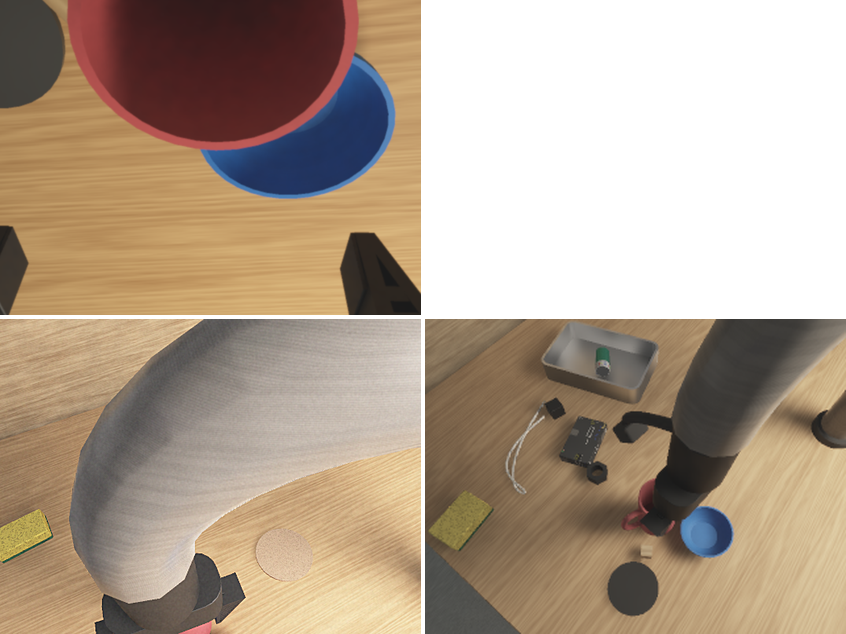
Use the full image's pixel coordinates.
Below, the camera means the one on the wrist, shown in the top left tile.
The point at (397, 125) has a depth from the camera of 0.258 m.
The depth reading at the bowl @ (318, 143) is 0.257 m.
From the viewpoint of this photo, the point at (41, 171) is 0.296 m away.
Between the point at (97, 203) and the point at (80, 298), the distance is 0.120 m.
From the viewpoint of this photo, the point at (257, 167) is 0.259 m away.
